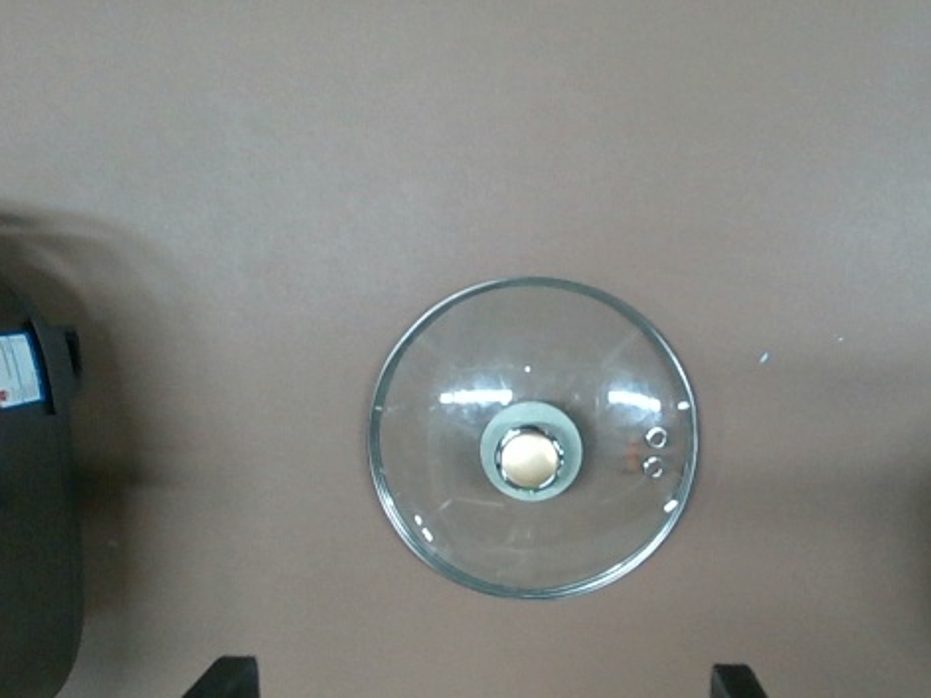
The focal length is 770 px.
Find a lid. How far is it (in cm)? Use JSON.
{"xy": [534, 428], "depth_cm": 51.0}
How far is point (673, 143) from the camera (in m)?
0.531
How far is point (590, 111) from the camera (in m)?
0.529
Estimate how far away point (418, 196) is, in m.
0.542
